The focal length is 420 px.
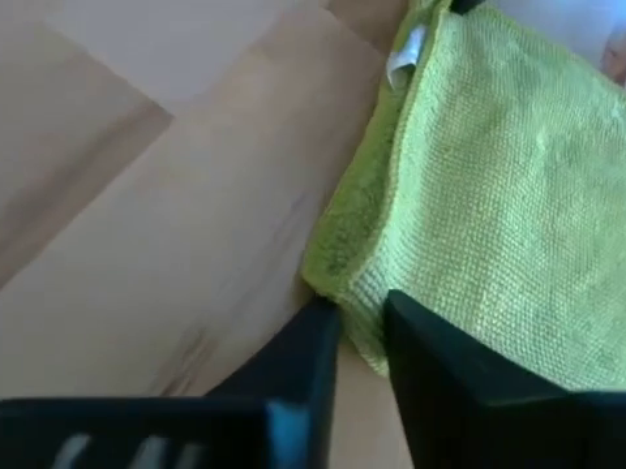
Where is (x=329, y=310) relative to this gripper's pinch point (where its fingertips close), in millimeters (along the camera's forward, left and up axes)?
(-19, 9, 3)

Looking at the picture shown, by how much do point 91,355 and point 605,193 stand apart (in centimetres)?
16.5

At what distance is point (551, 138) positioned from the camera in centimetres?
14.4

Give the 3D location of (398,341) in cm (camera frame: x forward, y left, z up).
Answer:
(8.9, -1.8, -2.3)

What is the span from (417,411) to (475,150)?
0.085m

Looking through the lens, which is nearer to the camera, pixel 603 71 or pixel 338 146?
pixel 338 146

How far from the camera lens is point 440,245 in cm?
11.6

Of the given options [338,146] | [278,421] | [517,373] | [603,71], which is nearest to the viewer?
[278,421]

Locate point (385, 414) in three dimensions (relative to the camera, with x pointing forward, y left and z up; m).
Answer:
(0.103, -0.018, -0.044)

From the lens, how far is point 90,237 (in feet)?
0.317

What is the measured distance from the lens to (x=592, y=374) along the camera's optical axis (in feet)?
0.403

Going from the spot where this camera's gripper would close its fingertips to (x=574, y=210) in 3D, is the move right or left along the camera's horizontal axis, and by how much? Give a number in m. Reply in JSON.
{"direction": "right", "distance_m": 0.075}

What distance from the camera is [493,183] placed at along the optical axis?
0.127m

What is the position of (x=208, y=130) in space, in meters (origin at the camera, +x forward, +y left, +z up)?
(0.115, 0.028, 0.028)

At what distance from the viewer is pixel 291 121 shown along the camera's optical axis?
12.4 cm

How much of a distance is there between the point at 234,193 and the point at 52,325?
0.166 ft

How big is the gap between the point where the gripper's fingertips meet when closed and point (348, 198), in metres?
0.029

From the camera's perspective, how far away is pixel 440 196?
121 mm

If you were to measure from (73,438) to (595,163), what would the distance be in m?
0.171

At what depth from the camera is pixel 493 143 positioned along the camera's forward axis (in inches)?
5.22

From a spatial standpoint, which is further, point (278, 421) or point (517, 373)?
point (517, 373)

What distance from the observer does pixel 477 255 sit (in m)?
0.118

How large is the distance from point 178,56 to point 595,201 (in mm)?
143

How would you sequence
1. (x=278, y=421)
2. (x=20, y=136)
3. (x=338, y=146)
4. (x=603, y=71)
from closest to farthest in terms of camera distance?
(x=278, y=421) < (x=20, y=136) < (x=338, y=146) < (x=603, y=71)

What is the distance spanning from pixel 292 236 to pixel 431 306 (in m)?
0.041

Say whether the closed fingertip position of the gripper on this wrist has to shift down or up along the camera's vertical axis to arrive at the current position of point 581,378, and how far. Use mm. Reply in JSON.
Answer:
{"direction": "down", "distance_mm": 23}

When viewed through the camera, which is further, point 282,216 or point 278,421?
point 282,216
